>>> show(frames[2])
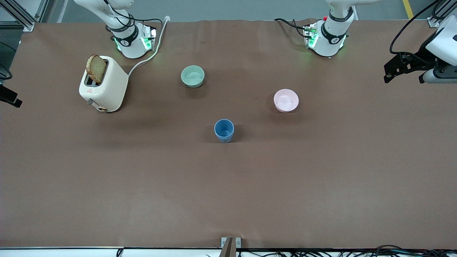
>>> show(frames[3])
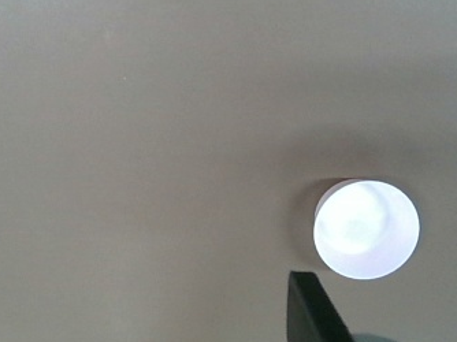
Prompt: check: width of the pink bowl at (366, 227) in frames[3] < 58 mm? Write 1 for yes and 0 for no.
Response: 0

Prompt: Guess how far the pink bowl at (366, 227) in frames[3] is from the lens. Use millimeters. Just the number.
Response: 638

